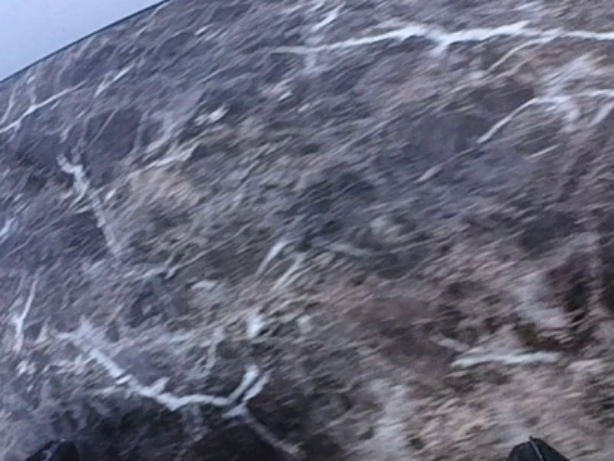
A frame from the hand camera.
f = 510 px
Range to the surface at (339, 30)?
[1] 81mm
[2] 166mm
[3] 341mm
3
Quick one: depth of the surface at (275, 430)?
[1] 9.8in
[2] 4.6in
1
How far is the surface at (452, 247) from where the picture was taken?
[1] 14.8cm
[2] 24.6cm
2
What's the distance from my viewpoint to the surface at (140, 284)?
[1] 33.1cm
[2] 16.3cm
1
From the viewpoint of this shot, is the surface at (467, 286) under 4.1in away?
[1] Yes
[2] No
2
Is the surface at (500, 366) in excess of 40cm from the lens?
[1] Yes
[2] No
2
